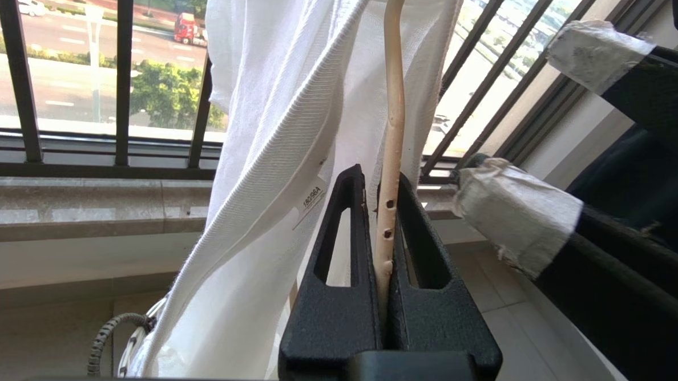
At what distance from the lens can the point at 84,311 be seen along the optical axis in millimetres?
814

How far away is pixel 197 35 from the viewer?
0.642 m

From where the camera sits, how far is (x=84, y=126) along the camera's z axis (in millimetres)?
695

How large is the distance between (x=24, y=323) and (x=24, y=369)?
0.095 meters

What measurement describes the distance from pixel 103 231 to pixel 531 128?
3.888ft

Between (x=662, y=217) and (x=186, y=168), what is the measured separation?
0.857m

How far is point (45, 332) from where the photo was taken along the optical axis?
759mm

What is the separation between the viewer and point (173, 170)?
29.33 inches

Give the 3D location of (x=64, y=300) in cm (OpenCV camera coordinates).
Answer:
(-59.9, 24.0, 80.1)

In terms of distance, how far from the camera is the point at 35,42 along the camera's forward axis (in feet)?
1.863

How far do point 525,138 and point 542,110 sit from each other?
0.327 feet

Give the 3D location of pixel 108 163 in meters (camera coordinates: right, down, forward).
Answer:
(-0.431, -0.051, 0.688)

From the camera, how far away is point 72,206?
2.198 feet

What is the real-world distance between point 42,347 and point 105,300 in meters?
0.136

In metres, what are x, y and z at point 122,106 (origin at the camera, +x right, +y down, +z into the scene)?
(-0.371, -0.145, 0.635)

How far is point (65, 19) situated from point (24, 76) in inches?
4.21

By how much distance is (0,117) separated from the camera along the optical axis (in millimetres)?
632

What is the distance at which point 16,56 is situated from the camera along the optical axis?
54.3 cm
